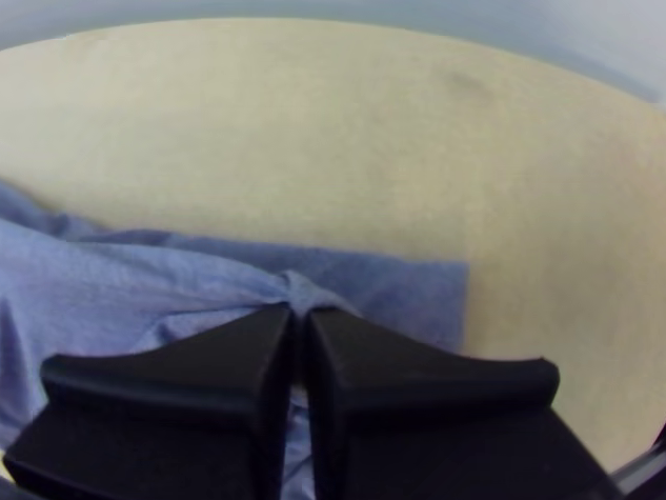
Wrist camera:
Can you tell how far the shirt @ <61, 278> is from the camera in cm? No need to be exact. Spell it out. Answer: Fifteen centimetres
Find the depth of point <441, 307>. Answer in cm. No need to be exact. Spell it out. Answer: Sixteen centimetres
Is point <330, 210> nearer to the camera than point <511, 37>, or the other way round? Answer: Point <330, 210>
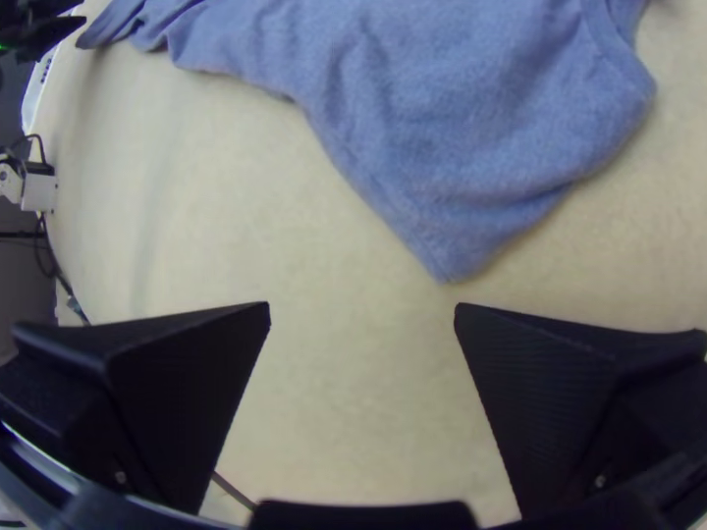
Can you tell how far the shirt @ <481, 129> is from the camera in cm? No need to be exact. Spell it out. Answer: Thirteen centimetres
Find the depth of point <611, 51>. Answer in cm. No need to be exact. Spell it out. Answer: Ten centimetres
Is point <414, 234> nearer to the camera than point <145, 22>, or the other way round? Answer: Point <414, 234>
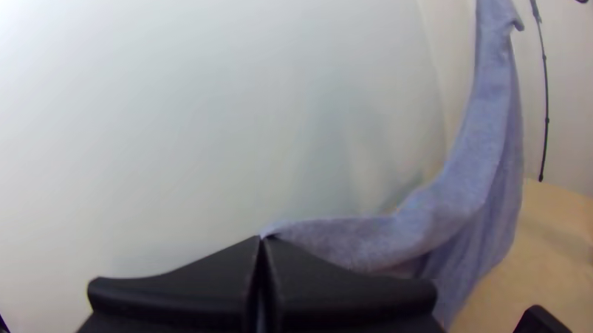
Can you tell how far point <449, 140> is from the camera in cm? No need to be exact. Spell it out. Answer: One hundred thirteen centimetres
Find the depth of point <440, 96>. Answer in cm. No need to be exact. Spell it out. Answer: One hundred two centimetres
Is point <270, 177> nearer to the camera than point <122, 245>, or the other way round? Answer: Point <122, 245>
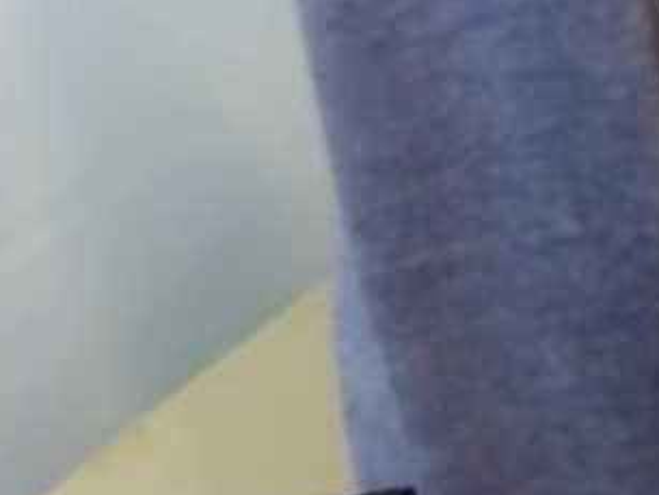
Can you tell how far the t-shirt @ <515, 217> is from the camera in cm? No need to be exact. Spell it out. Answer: Eight centimetres
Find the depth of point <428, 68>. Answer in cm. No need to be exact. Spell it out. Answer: Eight centimetres
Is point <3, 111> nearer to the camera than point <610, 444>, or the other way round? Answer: Point <610, 444>
